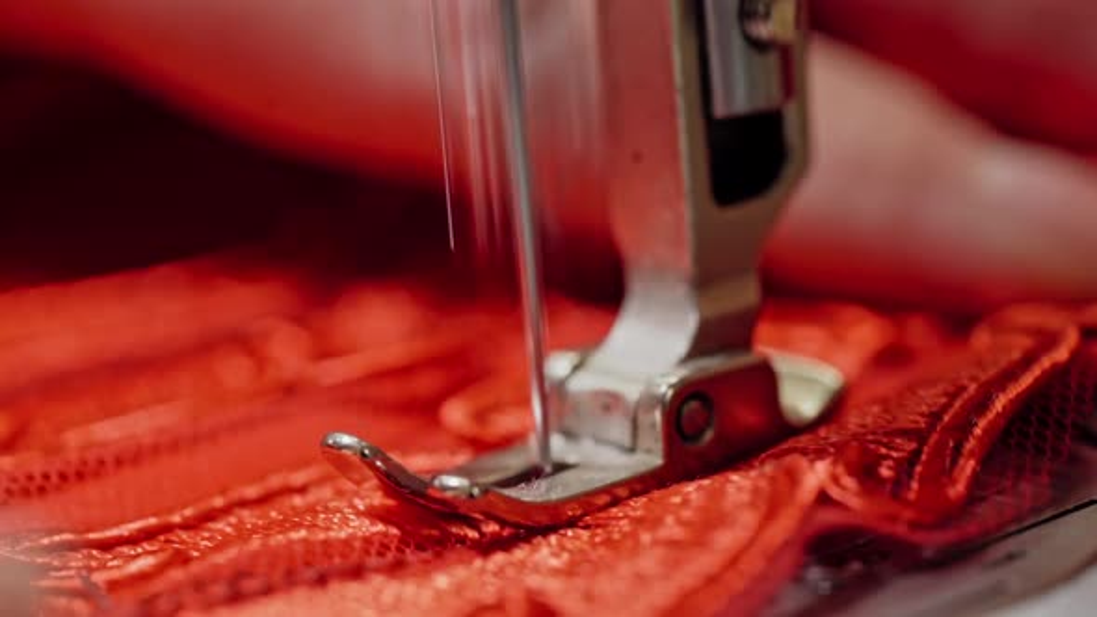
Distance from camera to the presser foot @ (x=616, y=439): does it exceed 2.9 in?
Yes.
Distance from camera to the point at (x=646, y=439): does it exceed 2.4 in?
Yes.
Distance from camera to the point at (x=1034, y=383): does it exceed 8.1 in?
No.
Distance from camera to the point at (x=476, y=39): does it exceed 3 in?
Yes.
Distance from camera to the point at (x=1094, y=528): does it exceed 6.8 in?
No.
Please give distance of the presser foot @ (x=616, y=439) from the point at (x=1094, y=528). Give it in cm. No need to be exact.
3 cm.
